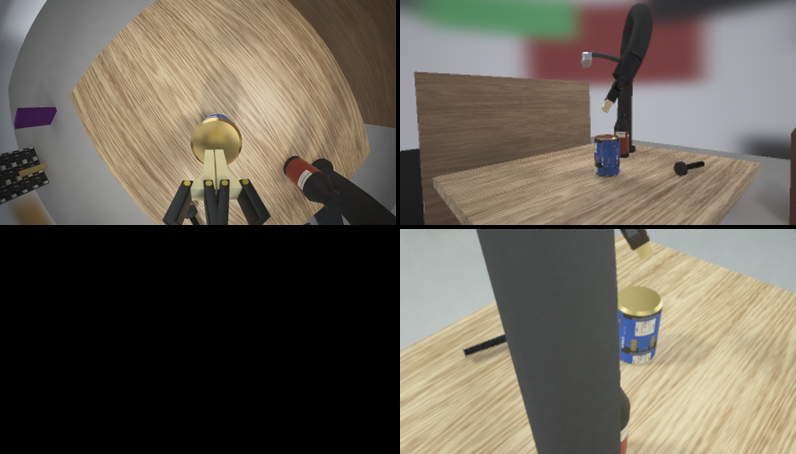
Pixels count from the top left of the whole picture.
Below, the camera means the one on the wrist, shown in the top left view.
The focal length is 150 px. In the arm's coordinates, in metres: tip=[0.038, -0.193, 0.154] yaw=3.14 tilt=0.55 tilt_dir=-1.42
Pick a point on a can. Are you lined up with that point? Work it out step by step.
Can: pixel (216, 138)
Where the gripper would land: (214, 139)
Error right in the picture: about 0.003 m
Error up in the picture: about 0.003 m
Picture right, in the arm's axes = (cos(yaw), sin(yaw)) = (cos(3.14), sin(3.14)) = (-1.000, 0.002)
Picture up, in the arm's axes = (-sin(yaw), cos(yaw)) = (-0.002, -1.000)
Move = error right * picture right + error up * picture up = 0.003 * (-1.000, 0.002) + 0.003 * (-0.002, -1.000) = (-0.003, -0.003) m
Goal = tip + move = (0.038, -0.193) + (-0.003, -0.003) = (0.035, -0.196) m
Length of the move = sqrt((-0.003)^2 + (-0.003)^2) = 0.004 m
Lined up (within 0.02 m)? 0.004 < 0.02, so yes
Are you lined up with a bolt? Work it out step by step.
Bolt: pixel (191, 214)
Where the gripper would land: (214, 139)
Error right in the picture: about -0.048 m
Error up in the picture: about -0.199 m
Picture right, in the arm's axes = (cos(yaw), sin(yaw)) = (cos(3.14), sin(3.14)) = (-1.000, 0.002)
Picture up, in the arm's axes = (-sin(yaw), cos(yaw)) = (-0.002, -1.000)
Move = error right * picture right + error up * picture up = -0.048 * (-1.000, 0.002) + (-0.199) * (-0.002, -1.000) = (0.048, 0.199) m
Goal = tip + move = (0.038, -0.193) + (0.048, 0.199) = (0.086, 0.006) m
Length of the move = sqrt(0.048^2 + 0.199^2) = 0.205 m
Lined up (within 0.02 m)? 0.205 >= 0.02, so no
